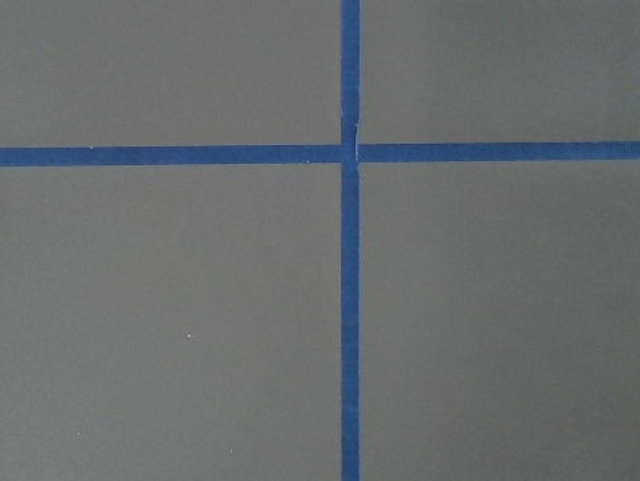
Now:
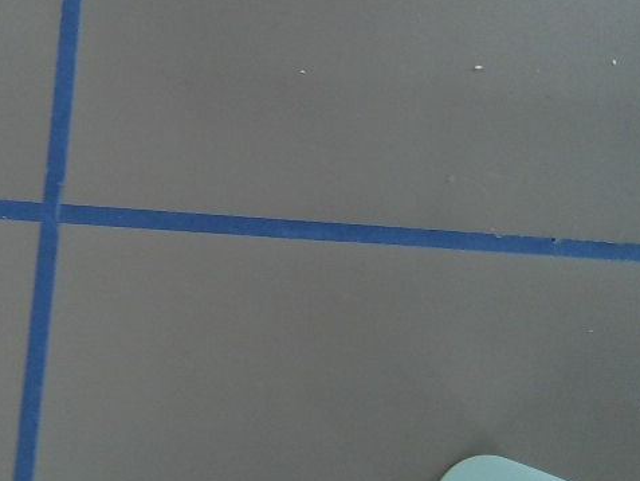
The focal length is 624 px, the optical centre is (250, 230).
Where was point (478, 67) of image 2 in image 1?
out of view
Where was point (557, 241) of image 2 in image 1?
out of view
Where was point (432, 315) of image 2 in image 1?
out of view
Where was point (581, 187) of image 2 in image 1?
out of view
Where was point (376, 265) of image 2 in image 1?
out of view
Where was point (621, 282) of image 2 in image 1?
out of view
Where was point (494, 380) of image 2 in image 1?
out of view
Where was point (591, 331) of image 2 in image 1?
out of view
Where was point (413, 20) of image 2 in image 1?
out of view
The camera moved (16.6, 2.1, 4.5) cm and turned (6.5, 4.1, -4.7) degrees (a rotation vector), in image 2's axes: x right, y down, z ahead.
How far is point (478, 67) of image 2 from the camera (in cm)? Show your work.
Match in image 1: out of view, so can't triangulate
Depth by eye ~ 31.4 cm
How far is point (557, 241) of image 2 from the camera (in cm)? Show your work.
Match in image 1: out of view, so can't triangulate
Depth by eye ~ 31.4 cm
